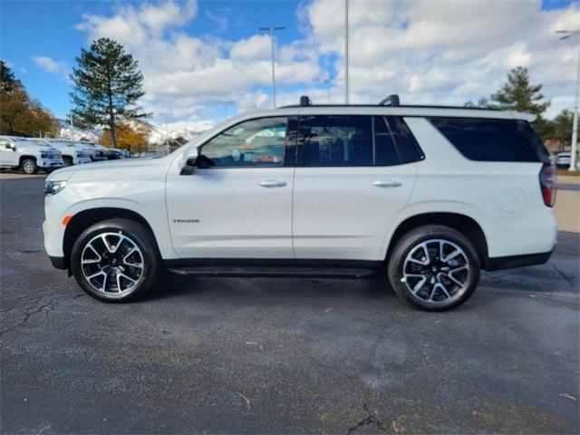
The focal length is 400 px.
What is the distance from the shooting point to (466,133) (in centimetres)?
363

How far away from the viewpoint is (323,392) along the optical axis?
2.50 meters

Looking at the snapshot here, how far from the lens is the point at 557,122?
48.7 metres

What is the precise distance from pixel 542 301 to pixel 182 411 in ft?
12.0

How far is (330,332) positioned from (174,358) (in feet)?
4.14

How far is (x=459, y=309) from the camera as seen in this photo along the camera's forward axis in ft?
12.4

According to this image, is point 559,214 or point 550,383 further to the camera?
point 559,214

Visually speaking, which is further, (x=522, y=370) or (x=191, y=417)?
(x=522, y=370)

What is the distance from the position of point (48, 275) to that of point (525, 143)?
17.4 feet

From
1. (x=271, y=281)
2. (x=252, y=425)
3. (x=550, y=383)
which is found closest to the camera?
(x=252, y=425)

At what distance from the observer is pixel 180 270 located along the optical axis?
12.4ft

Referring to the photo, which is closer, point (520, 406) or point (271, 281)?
point (520, 406)

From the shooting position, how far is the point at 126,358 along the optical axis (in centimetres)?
287

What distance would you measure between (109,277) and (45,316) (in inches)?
23.9

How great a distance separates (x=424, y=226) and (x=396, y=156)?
2.30ft

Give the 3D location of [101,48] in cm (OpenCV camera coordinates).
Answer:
(-2063, -1854, 4334)

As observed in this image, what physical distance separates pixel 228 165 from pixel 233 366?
1.78 metres

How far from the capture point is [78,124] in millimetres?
47094

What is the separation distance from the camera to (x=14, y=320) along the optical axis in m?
3.46

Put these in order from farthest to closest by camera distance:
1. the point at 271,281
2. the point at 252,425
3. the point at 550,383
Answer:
the point at 271,281
the point at 550,383
the point at 252,425

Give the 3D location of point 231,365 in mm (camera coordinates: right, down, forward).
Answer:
(-415, 1053, 2809)

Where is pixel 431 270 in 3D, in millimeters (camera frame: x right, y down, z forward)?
(1311, 490, 3652)

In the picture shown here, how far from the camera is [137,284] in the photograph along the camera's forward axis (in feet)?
12.4
